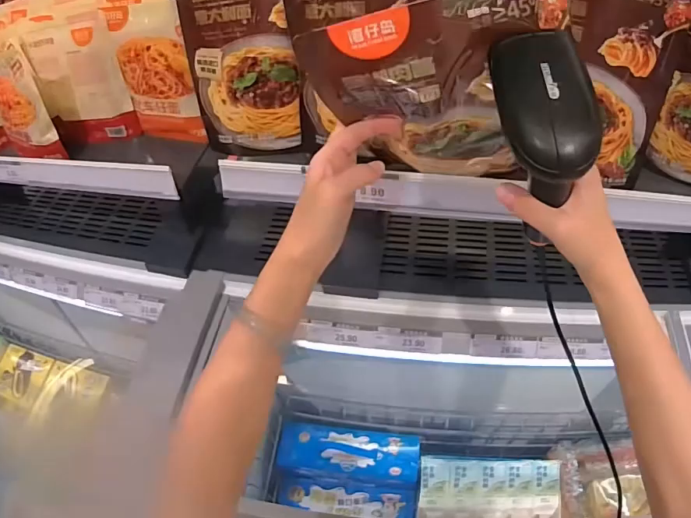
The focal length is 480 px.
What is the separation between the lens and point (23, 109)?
511 mm

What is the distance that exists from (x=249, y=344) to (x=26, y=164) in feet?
1.649

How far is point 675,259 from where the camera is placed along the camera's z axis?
68.9 centimetres

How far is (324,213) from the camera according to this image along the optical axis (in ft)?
1.100

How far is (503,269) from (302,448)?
0.488 meters

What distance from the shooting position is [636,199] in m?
0.436

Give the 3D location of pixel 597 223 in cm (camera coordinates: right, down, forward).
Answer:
(17.4, -2.1, 30.1)

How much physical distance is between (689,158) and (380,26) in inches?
16.63

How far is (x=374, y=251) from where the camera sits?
0.735 meters

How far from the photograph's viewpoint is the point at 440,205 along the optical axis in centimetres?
48.0

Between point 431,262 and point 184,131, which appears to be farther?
point 431,262

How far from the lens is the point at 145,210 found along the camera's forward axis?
2.762ft

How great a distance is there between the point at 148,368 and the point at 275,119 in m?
0.487

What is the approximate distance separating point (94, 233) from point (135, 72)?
41.0cm

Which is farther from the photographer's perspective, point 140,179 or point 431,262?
point 431,262

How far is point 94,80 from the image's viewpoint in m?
0.536

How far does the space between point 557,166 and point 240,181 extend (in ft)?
1.171

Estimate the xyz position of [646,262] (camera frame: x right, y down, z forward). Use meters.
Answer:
(0.504, 0.018, 0.695)

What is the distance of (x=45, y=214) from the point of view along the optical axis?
87.6 cm

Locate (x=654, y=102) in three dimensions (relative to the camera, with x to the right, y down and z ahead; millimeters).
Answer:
(307, -149, 385)
